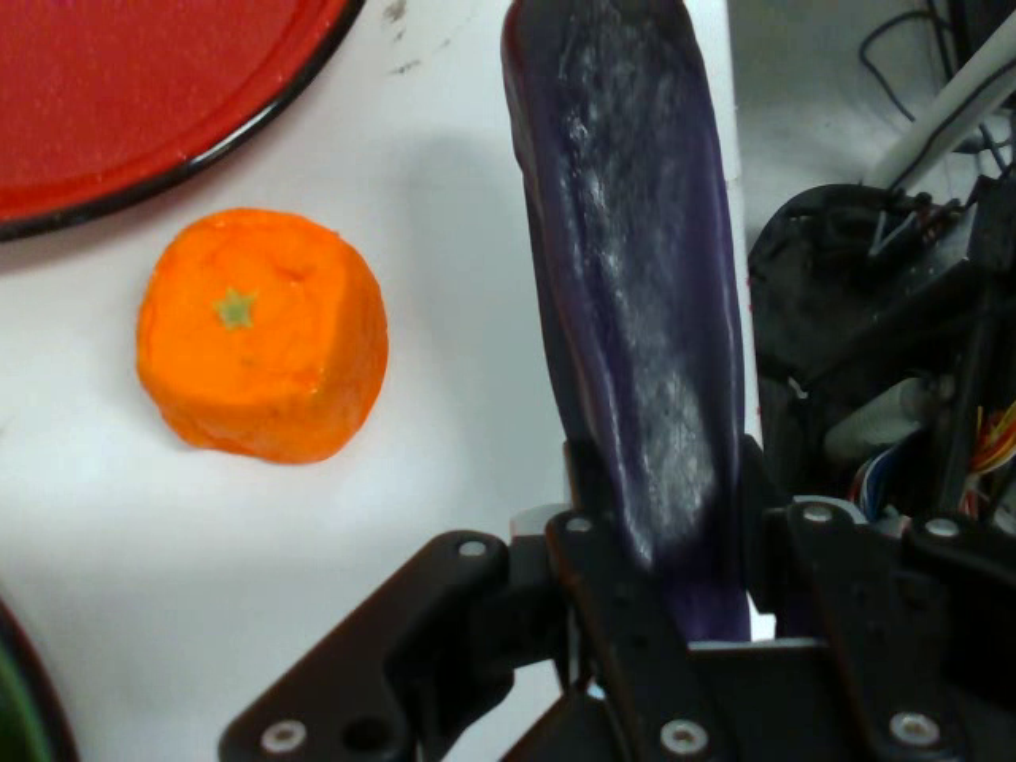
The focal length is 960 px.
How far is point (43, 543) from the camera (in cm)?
25.1
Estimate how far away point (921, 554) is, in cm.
14.5
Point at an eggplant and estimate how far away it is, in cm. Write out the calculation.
Pixel: (635, 300)
Edge pixels: (543, 334), (739, 303)
Size in the image = sqrt((739 - 543)**2 + (334 - 303)**2) = 198 px
Actual size ~ 3.7 cm
Distance = focal length * actual size / size in the image = 960 * 3.7 / 198 = 17.9 cm
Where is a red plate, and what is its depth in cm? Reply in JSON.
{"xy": [129, 97], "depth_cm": 28.1}
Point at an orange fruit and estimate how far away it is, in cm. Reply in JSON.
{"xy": [262, 332], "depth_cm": 22.4}
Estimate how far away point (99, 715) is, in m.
0.242
